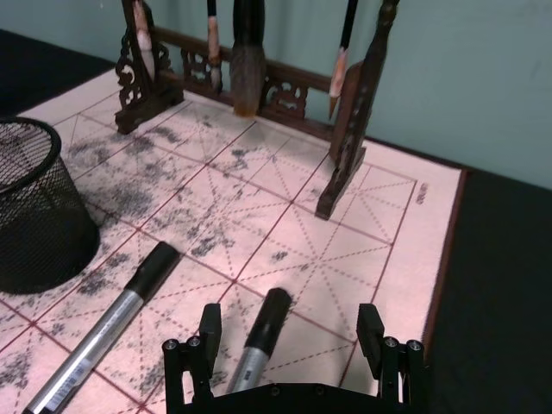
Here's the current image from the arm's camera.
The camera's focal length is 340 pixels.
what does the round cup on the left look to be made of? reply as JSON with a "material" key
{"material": "metal mesh"}
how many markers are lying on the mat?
two
Is the point at (25,52) nearer to the point the photo was taken from than the point at (452,64)? (yes/no)
No.
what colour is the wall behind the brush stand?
pale blue-green
What margin of depth does the point at (467,126) have over the point at (141,353)? Report lengths in cm. A rough figure will do. Number only.
15
In three-dimensional space, how far apart are the marker seen at (260,331) and the point at (366,134)? Report lengths in cm. A rough figure will do. Number only.
30
